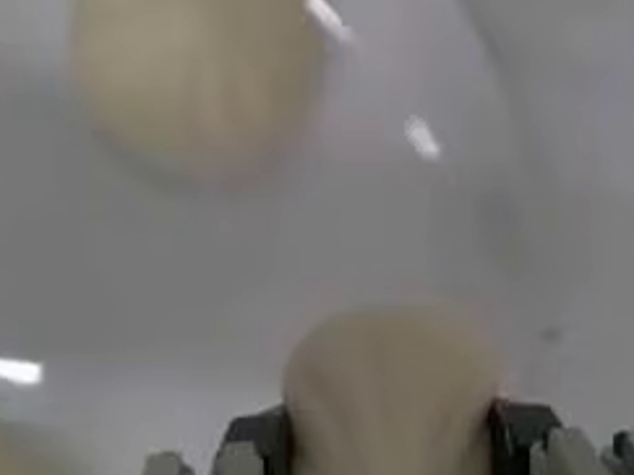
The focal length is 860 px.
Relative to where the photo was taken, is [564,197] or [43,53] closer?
[43,53]

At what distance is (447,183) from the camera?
1.034 ft

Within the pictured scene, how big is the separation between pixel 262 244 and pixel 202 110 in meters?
0.050

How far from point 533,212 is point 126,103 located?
15.5 centimetres

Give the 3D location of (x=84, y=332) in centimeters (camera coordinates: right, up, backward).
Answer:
(-7.8, -3.2, -29.3)

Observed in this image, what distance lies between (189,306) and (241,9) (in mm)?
104

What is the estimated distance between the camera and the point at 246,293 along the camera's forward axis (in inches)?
11.92

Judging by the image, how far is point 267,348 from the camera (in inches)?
11.96

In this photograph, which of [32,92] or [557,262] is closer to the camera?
[32,92]

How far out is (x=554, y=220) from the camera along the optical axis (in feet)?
1.077

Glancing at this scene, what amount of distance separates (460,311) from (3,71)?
0.179m

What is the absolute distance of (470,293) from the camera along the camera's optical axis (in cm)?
31.8

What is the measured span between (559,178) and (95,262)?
175mm

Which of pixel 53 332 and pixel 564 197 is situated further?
pixel 564 197

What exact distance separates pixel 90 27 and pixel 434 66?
120mm

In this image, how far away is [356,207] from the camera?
31.0cm

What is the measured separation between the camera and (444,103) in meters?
0.312

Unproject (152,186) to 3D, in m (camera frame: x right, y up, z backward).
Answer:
(-0.056, 0.017, -0.297)

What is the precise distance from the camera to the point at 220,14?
295 mm

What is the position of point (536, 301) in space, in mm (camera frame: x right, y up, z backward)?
(84, -24, -325)

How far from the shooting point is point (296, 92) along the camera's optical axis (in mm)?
304
